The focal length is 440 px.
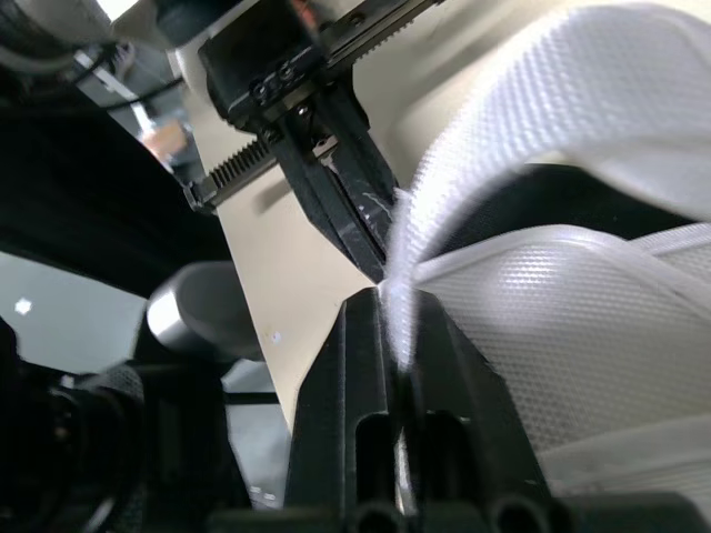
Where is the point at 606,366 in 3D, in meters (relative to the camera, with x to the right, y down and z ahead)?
(0.051, 0.020, 0.088)

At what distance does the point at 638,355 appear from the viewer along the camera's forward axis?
0.09m

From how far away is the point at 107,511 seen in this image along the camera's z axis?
242 millimetres

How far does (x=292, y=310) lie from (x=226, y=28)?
0.351ft

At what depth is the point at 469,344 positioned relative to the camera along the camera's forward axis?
0.247 ft

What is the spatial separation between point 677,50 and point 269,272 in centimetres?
16.1

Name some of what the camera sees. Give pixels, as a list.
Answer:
- white strap (523, 123)

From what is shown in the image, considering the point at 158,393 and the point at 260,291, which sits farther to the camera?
the point at 158,393

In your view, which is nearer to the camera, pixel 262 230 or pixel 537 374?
pixel 537 374

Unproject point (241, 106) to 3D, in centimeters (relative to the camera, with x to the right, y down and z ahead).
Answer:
(-3.5, -5.0, 13.1)

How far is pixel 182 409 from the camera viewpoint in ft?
1.00

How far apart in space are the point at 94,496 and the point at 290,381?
0.515 feet

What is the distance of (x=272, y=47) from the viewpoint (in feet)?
0.42

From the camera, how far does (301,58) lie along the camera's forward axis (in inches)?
4.97

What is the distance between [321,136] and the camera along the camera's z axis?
14.3 cm

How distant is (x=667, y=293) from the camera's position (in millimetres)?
89

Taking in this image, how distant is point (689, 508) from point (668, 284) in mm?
52

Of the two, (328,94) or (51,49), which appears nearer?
(328,94)
